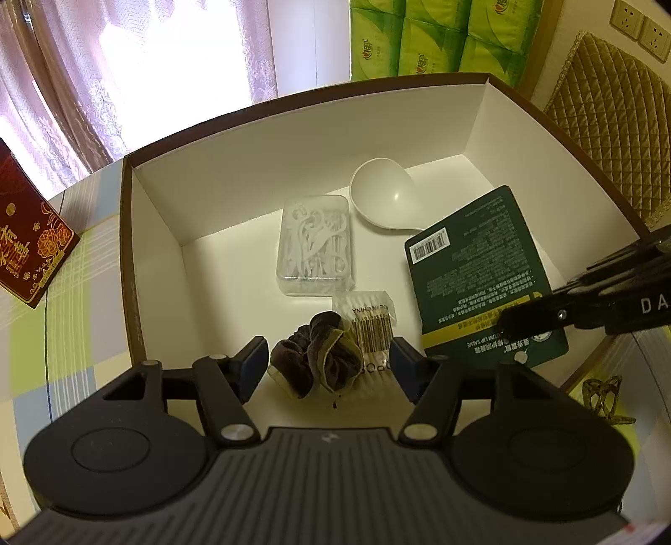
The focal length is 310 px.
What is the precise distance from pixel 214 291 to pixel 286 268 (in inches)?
2.85

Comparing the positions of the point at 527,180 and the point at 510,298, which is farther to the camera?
the point at 527,180

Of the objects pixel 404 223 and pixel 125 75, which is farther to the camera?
pixel 125 75

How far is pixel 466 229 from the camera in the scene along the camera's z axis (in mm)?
188

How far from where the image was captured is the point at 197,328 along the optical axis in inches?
8.81

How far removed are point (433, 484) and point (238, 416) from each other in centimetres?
4.6

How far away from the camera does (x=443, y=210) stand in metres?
0.298

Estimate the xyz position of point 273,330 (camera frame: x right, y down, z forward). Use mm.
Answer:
(-44, 50, 238)

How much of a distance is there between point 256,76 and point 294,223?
115.2cm

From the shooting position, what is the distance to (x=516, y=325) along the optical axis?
0.473ft

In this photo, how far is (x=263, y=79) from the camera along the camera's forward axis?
3.670 ft

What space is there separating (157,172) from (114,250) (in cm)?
13.8

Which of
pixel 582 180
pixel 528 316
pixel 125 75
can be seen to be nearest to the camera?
pixel 528 316

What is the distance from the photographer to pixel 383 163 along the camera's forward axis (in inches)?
11.06

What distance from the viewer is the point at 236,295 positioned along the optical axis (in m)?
0.253

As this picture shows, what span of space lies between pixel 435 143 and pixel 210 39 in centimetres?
105.8

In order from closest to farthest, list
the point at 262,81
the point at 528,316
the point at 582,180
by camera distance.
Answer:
1. the point at 528,316
2. the point at 582,180
3. the point at 262,81

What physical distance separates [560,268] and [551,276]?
0.048 ft

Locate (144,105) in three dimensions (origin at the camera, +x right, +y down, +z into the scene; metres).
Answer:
(-0.716, -0.622, 0.935)

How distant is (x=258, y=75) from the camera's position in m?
1.092

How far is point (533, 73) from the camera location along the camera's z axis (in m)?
0.596

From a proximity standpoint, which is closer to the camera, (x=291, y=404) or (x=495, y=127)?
(x=291, y=404)

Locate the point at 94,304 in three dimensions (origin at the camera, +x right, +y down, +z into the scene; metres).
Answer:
(-0.232, 0.038, 0.243)
